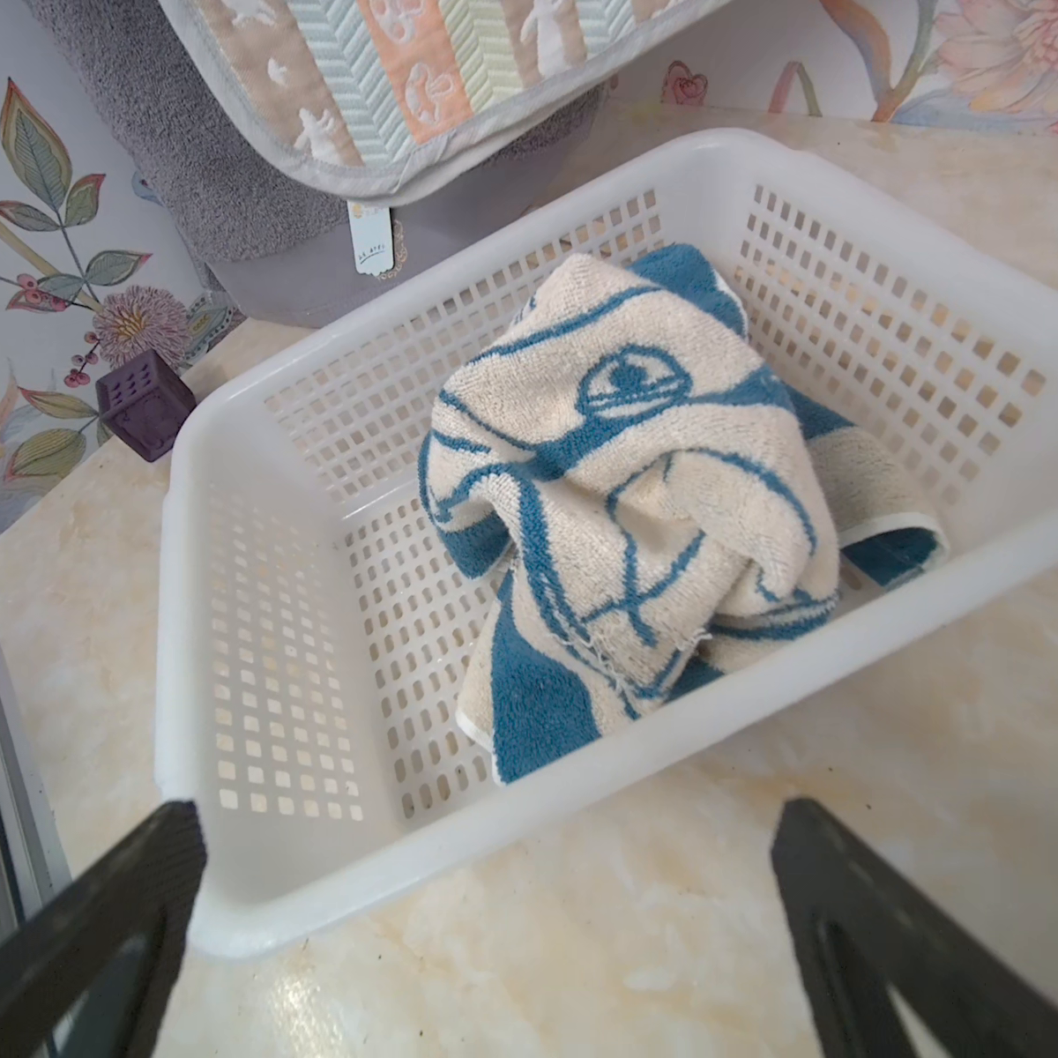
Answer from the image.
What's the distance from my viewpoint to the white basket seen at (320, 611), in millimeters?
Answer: Close to 333 millimeters.
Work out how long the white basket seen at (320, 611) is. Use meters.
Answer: I make the white basket seen at (320, 611) about 0.355 meters.
